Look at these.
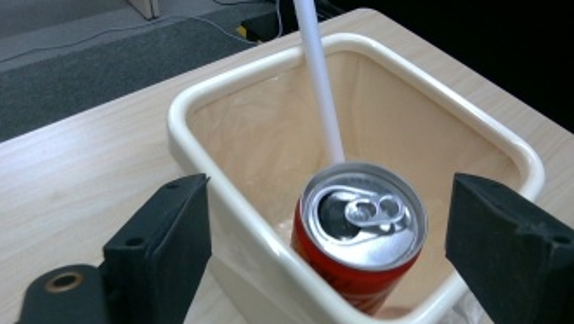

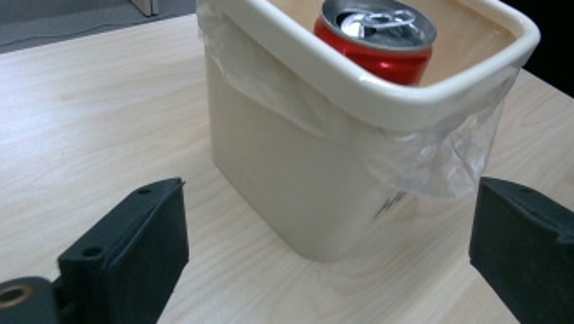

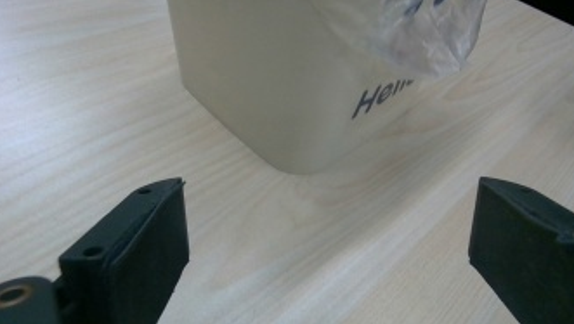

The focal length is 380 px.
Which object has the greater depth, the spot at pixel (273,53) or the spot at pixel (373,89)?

Between the spot at pixel (373,89) and the spot at pixel (273,53), the one that lies farther from the camera is the spot at pixel (373,89).

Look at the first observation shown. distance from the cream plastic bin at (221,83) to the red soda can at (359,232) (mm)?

Taking depth into account, the cream plastic bin at (221,83) and the red soda can at (359,232) are 109 millimetres apart.

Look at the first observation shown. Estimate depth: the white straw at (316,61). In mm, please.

The depth of the white straw at (316,61) is 229 millimetres.

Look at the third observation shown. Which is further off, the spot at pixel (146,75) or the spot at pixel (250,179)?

Of the two, the spot at pixel (146,75) and the spot at pixel (250,179), the farther is the spot at pixel (146,75).

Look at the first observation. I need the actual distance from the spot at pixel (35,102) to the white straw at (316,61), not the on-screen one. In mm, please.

The spot at pixel (35,102) and the white straw at (316,61) are 1320 millimetres apart.

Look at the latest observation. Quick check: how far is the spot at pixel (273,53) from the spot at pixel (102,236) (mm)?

Measured point to point, the spot at pixel (273,53) and the spot at pixel (102,236) are 133 millimetres apart.

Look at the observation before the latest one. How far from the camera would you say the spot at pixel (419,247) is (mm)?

Relative to the camera, the spot at pixel (419,247) sits at a depth of 280 millimetres.

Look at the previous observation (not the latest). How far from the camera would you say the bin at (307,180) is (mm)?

The bin at (307,180) appears at a camera distance of 208 millimetres.

